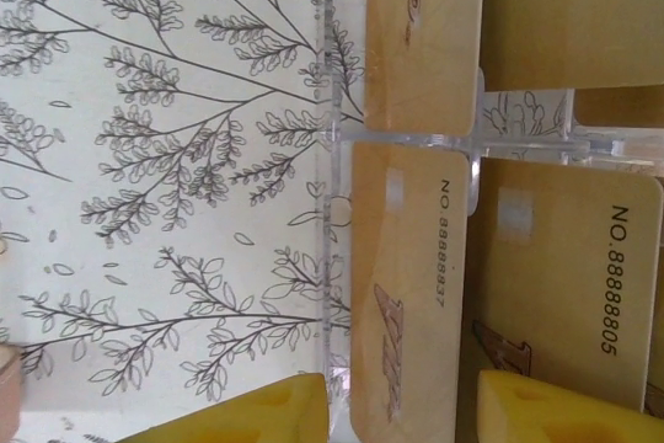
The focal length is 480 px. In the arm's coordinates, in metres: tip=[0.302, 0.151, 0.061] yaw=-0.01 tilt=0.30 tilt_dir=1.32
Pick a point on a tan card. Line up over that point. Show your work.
Tan card: pixel (408, 188)
Going straight down, the gripper lands at: (397, 364)
Gap right in the picture ~ 0.004 m
Gap up in the picture ~ 0.039 m
Picture right, in the arm's axes = (cos(yaw), sin(yaw)) = (cos(-0.01), sin(-0.01)) = (1.000, -0.010)
Picture up, in the arm's axes = (-sin(yaw), cos(yaw)) = (0.010, 1.000)
Move = gap right * picture right + gap up * picture up = 0.004 * (1.000, -0.010) + 0.039 * (0.010, 1.000) = (0.004, 0.039) m
Target = tip + move = (0.302, 0.151) + (0.004, 0.039) = (0.306, 0.190) m
Length of the move = sqrt(0.004**2 + 0.039**2) = 0.039 m
Already lined up (within 0.02 m)? 0.039 >= 0.02, so no
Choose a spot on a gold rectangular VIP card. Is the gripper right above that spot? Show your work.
Gold rectangular VIP card: pixel (563, 238)
Going straight down, the gripper lands at: (397, 364)
Gap right in the picture ~ 0.027 m
Gap up in the picture ~ 0.032 m
Picture right, in the arm's axes = (cos(yaw), sin(yaw)) = (cos(-0.01), sin(-0.01)) = (1.000, -0.010)
Picture up, in the arm's axes = (-sin(yaw), cos(yaw)) = (0.010, 1.000)
Move = gap right * picture right + gap up * picture up = 0.027 * (1.000, -0.010) + 0.032 * (0.010, 1.000) = (0.027, 0.032) m
Target = tip + move = (0.302, 0.151) + (0.027, 0.032) = (0.329, 0.183) m
Length of the move = sqrt(0.027**2 + 0.032**2) = 0.042 m
Lined up (within 0.02 m)? 0.042 >= 0.02, so no
